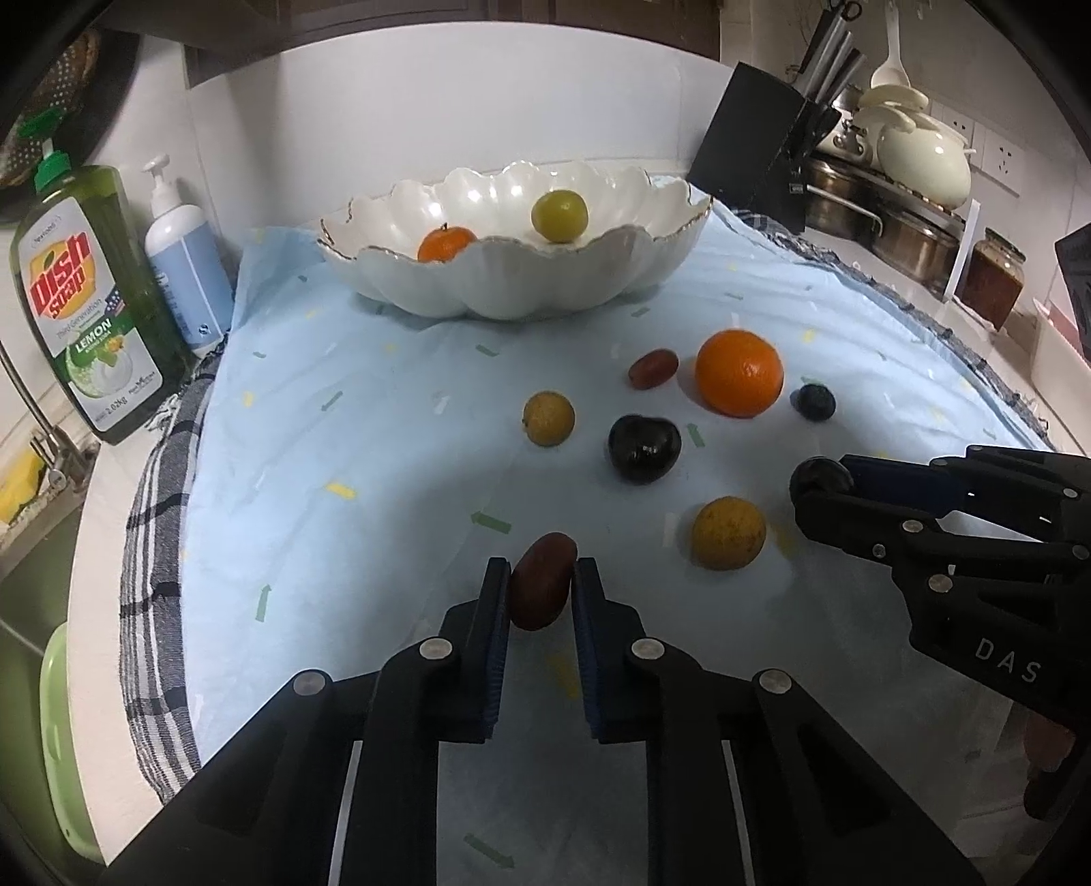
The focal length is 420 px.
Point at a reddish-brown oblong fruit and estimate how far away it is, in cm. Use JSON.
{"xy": [539, 583], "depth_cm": 11.4}
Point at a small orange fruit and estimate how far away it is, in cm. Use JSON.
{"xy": [740, 373], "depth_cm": 17.0}
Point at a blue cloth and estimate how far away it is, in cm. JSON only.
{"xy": [361, 429], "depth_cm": 18.6}
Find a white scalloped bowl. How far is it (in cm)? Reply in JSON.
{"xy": [641, 229], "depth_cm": 17.2}
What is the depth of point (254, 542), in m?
0.144
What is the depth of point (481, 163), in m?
0.360
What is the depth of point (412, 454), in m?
0.175
